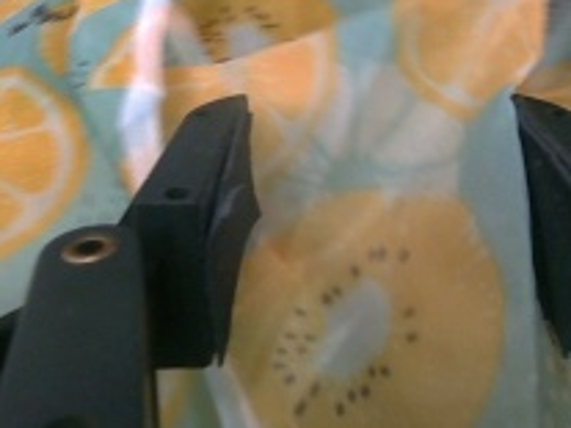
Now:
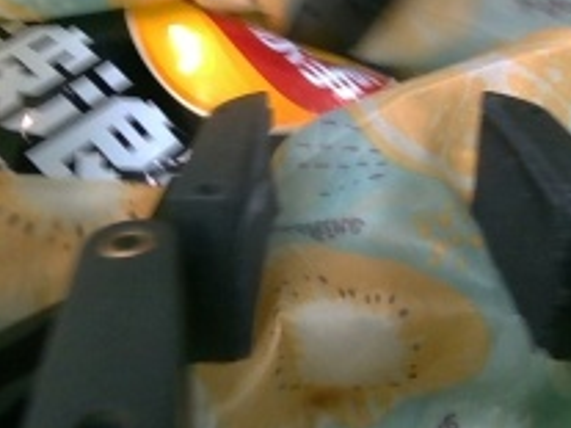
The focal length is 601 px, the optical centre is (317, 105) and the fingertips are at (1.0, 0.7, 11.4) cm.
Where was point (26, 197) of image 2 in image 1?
[385, 100]
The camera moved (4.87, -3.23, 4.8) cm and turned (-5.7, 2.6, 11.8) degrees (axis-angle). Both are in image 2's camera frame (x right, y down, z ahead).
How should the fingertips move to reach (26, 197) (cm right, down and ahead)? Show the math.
In image 1: (385, 100)
Lens distortion: small
With the camera's turn undone = (385, 100) rotated by (5.7, -2.6, -11.8) degrees = (349, 29)
Shift in x = 349 − 26 = 323 px
Pixels from centre = 349 − 317 = 32 px
Depth = (focal length × move right − pixels from centre × move ahead) / shift = (601 × 4.87 − 32 × 4.8) / 323 = (2926.87 − 153.6) / 323 = 2773.27 / 323 = 8.6 cm
Right of the camera = (x − centre x) × depth / focal length = (26 − 317) × 8.6 / 601 = -4.2 cm
Down from the camera = (y − centre y) × depth / focal length = (197 − 105) × 8.6 / 601 = 1.3 cm
From the fingertips = (right, down, depth) − fingertips = (-4.2, 1.3, 8.6) − (1.0, 0.7, 11.4) = (-5.2, 0.6, -2.8) cm
Between the fingers? no
